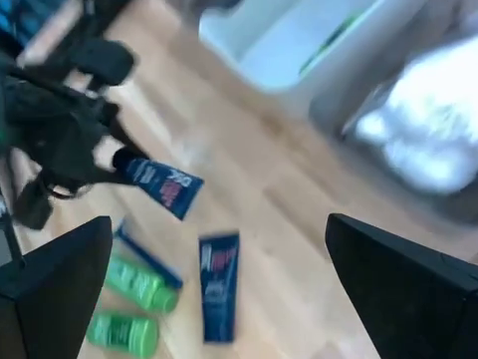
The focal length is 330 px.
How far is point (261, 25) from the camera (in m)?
0.375
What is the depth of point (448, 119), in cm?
21.0
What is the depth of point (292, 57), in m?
0.361
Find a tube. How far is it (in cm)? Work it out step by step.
Location: (218, 247)
Edge pixels: (201, 288), (236, 288)
Span in pixels = 236 - 201 = 35 px
Physical span ≈ 3.6 cm
Distance = focal length · physical span / span in pixels = 330 · 3.6 / 35 = 33.9 cm
